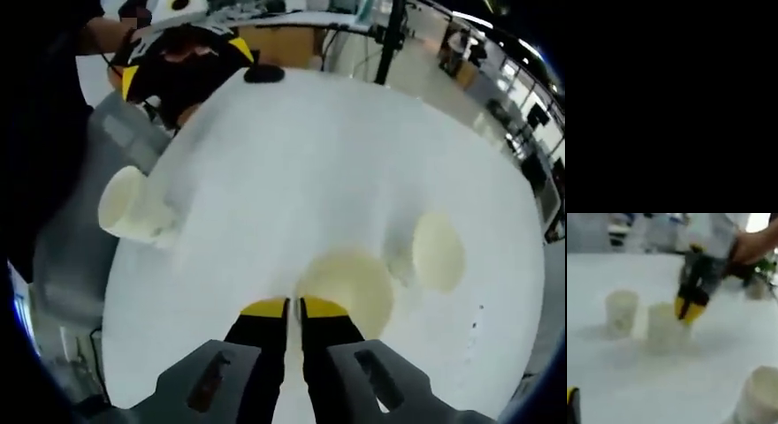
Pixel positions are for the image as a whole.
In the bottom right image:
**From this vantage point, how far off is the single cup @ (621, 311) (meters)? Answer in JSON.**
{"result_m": 0.379}

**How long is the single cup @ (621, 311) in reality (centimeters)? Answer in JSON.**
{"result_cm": 9.5}

